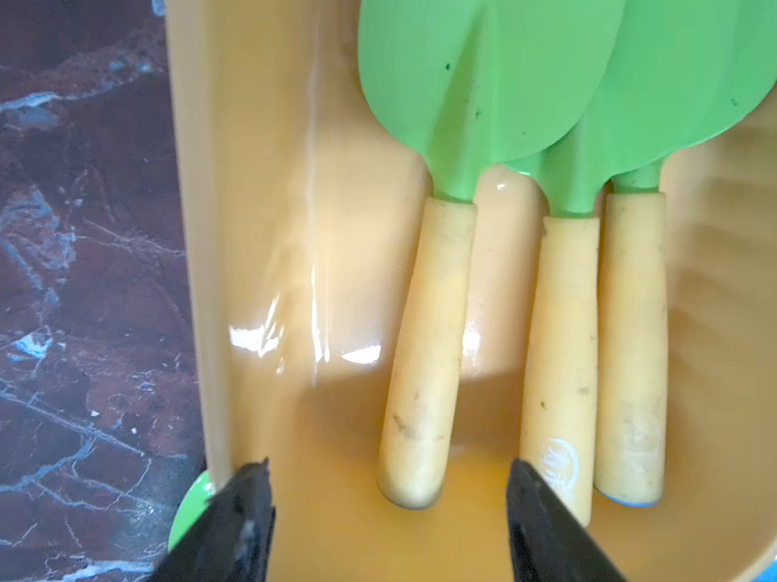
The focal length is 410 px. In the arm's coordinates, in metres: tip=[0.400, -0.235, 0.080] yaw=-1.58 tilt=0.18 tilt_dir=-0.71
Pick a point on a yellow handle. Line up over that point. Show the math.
Yellow handle: pixel (430, 345)
Spot straight below the gripper: (366, 337)
Offset right in the picture ≈ 0.020 m
Offset up in the picture ≈ 0.007 m
Picture right, in the arm's axes = (cos(yaw), sin(yaw)) = (cos(-1.58), sin(-1.58)) = (-0.009, -1.000)
Picture up, in the arm's axes = (-sin(yaw), cos(yaw)) = (1.000, -0.009)
Move = offset right · picture right + offset up · picture up = 0.020 · (-0.009, -1.000) + 0.007 · (1.000, -0.009) = (0.007, -0.020) m
Goal = tip + move = (0.400, -0.235) + (0.007, -0.020) = (0.407, -0.255) m
Length of the move = √(0.007² + (-0.020)²) = 0.021 m
Lined up already (within 0.02 m)? 0.021 ≥ 0.02, so no
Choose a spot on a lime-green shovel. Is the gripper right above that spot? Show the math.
Lime-green shovel: pixel (490, 14)
Spot straight below the gripper: (366, 337)
Offset right in the picture ≈ 0.033 m
Offset up in the picture ≈ 0.100 m
Picture right, in the arm's axes = (cos(yaw), sin(yaw)) = (cos(-1.58), sin(-1.58)) = (-0.009, -1.000)
Picture up, in the arm's axes = (-sin(yaw), cos(yaw)) = (1.000, -0.009)
Move = offset right · picture right + offset up · picture up = 0.033 · (-0.009, -1.000) + 0.100 · (1.000, -0.009) = (0.100, -0.034) m
Goal = tip + move = (0.400, -0.235) + (0.100, -0.034) = (0.500, -0.269) m
Length of the move = √(0.100² + (-0.034)²) = 0.106 m
Lined up (within 0.02 m)? 0.106 ≥ 0.02, so no
